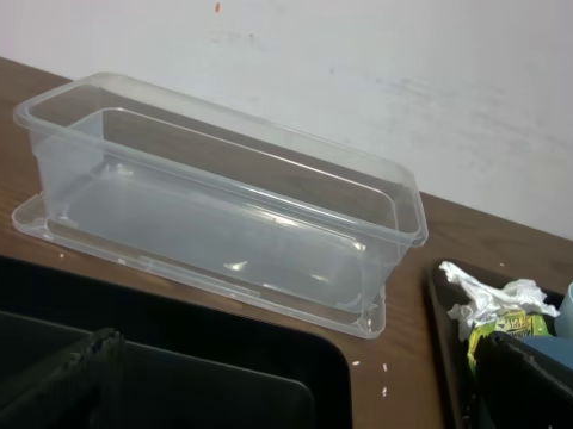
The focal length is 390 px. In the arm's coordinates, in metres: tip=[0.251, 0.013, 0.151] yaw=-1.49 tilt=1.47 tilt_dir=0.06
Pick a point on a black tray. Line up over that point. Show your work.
Black tray: at (229, 371)
Where the gripper would land: below the picture
Error right in the picture: about -0.004 m
Error up in the picture: about 0.106 m
Picture right, in the arm's axes = (cos(yaw), sin(yaw)) = (cos(-1.49), sin(-1.49)) = (0.081, -0.997)
Picture up, in the arm's axes = (-sin(yaw), cos(yaw)) = (0.997, 0.081)
Move = error right * picture right + error up * picture up = -0.004 * (0.081, -0.997) + 0.106 * (0.997, 0.081) = (0.105, 0.013) m
New position = tip + move = (0.251, 0.013) + (0.105, 0.013) = (0.356, 0.026) m
Length of the move = sqrt(0.105^2 + 0.013^2) = 0.106 m
Lined up before the move (within 0.02 m)? 0.106 >= 0.02, so no
